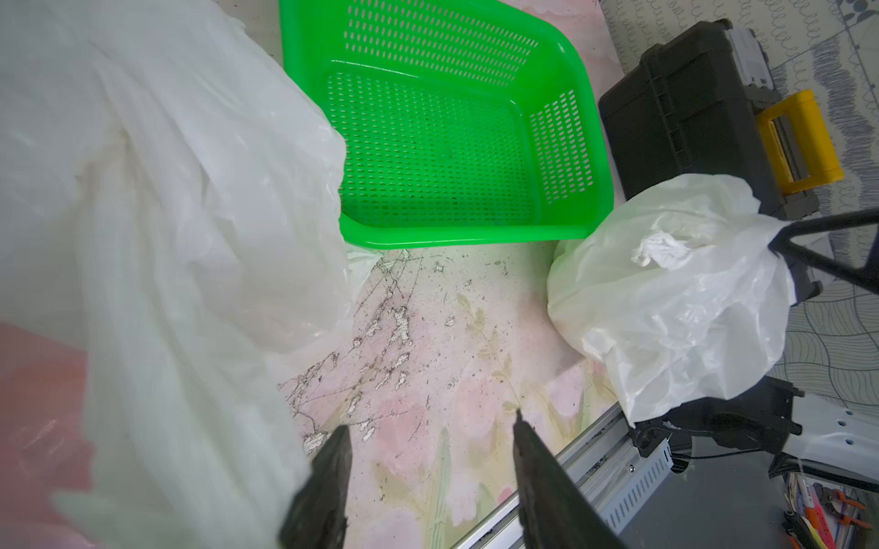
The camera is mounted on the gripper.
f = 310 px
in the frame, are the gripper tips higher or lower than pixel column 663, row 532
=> higher
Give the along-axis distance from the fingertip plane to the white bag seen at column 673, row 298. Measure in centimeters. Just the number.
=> 18
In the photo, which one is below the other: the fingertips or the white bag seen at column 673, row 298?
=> the fingertips
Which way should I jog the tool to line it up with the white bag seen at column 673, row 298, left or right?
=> right
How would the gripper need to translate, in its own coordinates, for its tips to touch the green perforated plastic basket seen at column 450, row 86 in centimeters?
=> 2 to the right / 10 up / 42 forward
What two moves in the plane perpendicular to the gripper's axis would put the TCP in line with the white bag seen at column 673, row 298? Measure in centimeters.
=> 23 to the right / 7 down
